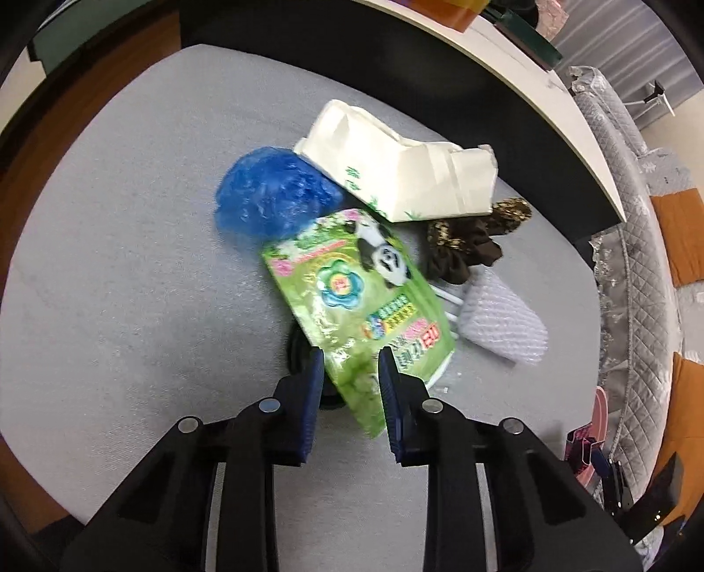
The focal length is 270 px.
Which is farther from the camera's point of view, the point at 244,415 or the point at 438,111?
the point at 438,111

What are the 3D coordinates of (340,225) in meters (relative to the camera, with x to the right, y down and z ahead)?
(-0.007, -0.036, 0.154)

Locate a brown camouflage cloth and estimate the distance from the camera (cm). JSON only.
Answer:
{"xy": [471, 246], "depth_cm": 17.2}

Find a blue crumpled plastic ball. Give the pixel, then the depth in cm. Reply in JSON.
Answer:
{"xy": [273, 193], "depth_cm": 12.9}

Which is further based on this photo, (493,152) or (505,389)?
(493,152)

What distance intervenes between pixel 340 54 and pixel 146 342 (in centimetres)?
27.4

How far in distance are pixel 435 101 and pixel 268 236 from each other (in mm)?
200

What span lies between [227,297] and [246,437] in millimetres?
101

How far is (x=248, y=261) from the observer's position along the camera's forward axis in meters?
0.15

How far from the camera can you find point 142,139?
141mm

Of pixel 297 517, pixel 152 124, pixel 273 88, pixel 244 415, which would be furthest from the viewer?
pixel 273 88

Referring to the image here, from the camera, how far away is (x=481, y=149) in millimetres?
165

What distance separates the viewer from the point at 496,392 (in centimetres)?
19.1

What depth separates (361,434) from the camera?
0.15m

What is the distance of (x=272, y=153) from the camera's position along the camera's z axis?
0.446 feet

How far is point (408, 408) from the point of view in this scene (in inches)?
3.10

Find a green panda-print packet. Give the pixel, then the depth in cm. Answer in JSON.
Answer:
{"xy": [352, 290], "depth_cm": 14.1}

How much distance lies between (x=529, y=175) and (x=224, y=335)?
1.032 ft

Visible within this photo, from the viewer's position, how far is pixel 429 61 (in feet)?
0.54

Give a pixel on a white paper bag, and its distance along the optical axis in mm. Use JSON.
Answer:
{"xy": [405, 172], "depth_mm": 186}

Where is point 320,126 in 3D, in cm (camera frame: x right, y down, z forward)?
(-2.0, -10.0, 14.6)
